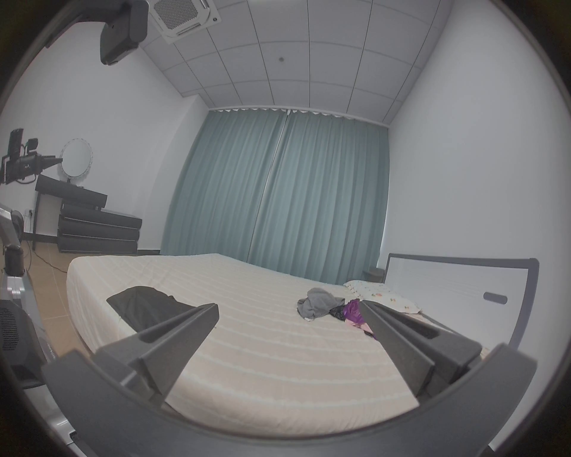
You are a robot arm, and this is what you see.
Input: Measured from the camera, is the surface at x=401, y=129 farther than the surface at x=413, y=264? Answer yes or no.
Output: Yes.
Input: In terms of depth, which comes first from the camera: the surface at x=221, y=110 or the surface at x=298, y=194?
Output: The surface at x=298, y=194.
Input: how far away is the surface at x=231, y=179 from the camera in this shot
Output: 216 centimeters.
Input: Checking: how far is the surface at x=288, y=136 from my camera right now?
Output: 214 centimeters.
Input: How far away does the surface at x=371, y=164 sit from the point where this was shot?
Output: 194 centimeters.
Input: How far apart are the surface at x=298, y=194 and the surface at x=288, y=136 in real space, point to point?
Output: 96 centimeters.
